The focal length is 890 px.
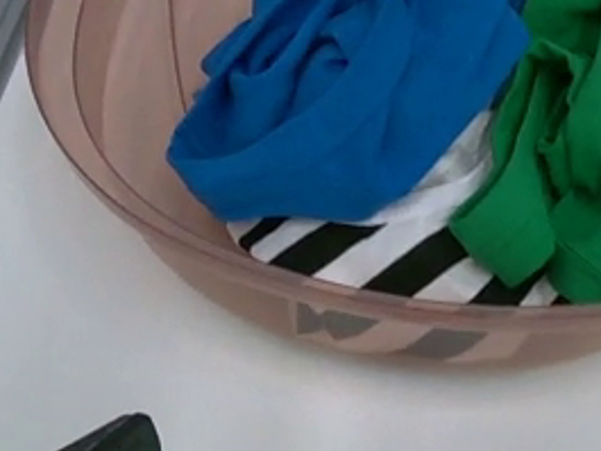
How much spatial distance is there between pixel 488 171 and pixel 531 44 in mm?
71

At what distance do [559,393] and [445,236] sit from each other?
0.118 m

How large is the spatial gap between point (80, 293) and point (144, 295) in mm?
34

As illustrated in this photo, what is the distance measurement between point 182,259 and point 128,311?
9.3cm

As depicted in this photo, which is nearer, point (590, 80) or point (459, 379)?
point (590, 80)

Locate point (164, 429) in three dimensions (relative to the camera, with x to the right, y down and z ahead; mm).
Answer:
(-69, 105, 462)

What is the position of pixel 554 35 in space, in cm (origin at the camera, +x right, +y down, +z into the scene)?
(13.5, -10.1, 46.6)

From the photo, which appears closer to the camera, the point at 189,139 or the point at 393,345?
the point at 393,345

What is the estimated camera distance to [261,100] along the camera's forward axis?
17.70 inches

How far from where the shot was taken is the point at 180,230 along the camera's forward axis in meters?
0.398

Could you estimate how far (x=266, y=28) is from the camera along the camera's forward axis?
479 millimetres

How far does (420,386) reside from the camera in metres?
0.474

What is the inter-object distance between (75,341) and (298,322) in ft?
0.443

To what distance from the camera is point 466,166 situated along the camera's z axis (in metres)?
0.439

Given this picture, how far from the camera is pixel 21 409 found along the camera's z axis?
0.470m

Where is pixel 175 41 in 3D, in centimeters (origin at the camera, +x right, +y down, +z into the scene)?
(-7.4, -11.1, 57.5)

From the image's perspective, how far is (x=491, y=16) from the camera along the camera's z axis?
0.439 meters

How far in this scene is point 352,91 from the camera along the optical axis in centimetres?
42.5

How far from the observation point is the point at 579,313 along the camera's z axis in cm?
37.0

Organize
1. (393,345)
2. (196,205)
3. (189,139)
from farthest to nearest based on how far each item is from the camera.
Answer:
1. (196,205)
2. (189,139)
3. (393,345)

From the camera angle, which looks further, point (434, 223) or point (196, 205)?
point (196, 205)

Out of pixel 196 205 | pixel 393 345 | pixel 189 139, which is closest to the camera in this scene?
pixel 393 345

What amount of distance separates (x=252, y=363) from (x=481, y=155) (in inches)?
6.50
